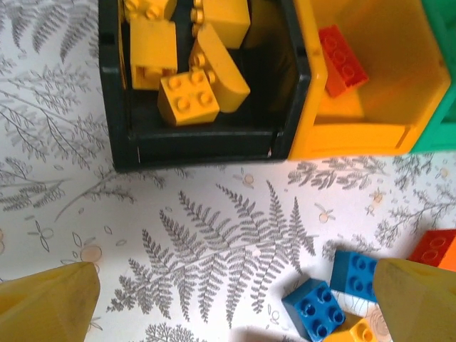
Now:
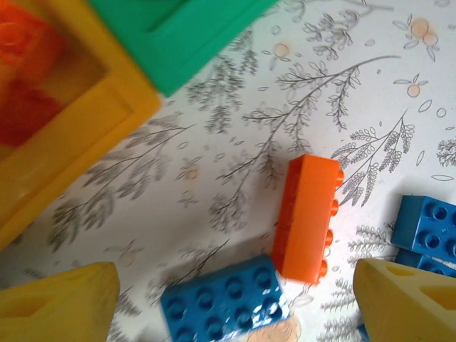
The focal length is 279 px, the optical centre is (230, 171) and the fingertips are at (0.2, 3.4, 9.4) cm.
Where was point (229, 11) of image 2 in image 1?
out of view
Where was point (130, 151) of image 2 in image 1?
[352, 163]
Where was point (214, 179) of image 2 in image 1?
[387, 211]
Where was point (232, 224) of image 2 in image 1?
[385, 242]
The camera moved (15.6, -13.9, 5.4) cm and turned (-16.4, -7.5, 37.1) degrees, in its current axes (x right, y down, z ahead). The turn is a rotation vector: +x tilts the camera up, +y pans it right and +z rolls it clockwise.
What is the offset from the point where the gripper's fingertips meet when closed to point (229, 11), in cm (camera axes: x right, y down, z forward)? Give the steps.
Match in image 1: out of view, so can't triangulate
Depth by eye ~ 13.8 cm
Right of the camera = (x - centre x) * depth / focal length = (229 - 230) * 13.8 / 279 = 0.0 cm
Down from the camera = (y - centre y) * depth / focal length = (11 - 171) * 13.8 / 279 = -7.9 cm
From the fingertips = (right, down, depth) - fingertips = (0.0, -7.9, 13.8) - (0.2, 3.4, 9.4) = (-0.2, -11.3, 4.4) cm
Is that point where the fingertips would close? no
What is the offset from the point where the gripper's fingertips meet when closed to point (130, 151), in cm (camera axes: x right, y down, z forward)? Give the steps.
Match in image 1: (352, 163)
Lens distortion: small
Corrected for the turn = (352, 163) rotated by (16.4, 7.5, -37.1) degrees = (347, -17)
Disparity in x = 347 - 130 = 217 px
Pixels from centre = 347 - 230 = 117 px
Depth = (focal length * move right - pixels from centre * move ahead) / disparity = (279 * 15.6 - 117 * 5.4) / 217 = (4352.4 - 631.8) / 217 = 3720.6 / 217 = 17.1 cm
Right of the camera = (x - centre x) * depth / focal length = (130 - 230) * 17.1 / 279 = -6.1 cm
Down from the camera = (y - centre y) * depth / focal length = (151 - 171) * 17.1 / 279 = -1.2 cm
From the fingertips = (right, down, depth) - fingertips = (-6.1, -1.2, 17.1) - (0.2, 3.4, 9.4) = (-6.3, -4.6, 7.7) cm
Is that point where the fingertips would close? no
